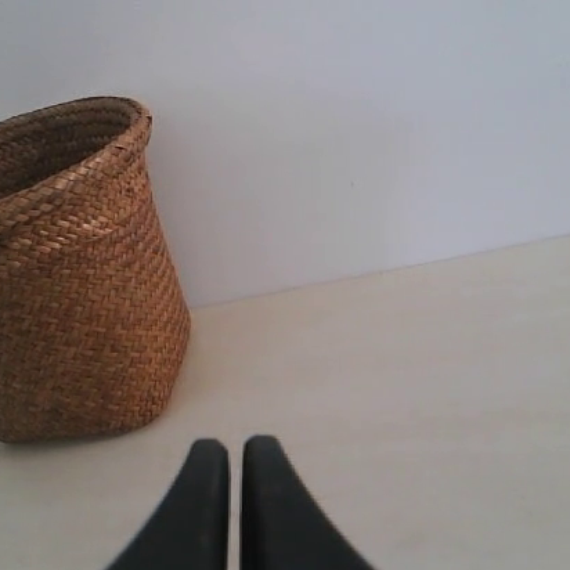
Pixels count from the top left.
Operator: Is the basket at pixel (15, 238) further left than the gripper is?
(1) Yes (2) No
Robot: (1)
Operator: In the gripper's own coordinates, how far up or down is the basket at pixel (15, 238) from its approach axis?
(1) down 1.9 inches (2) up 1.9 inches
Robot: (1)
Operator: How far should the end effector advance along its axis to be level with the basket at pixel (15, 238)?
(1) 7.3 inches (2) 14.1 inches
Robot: (2)
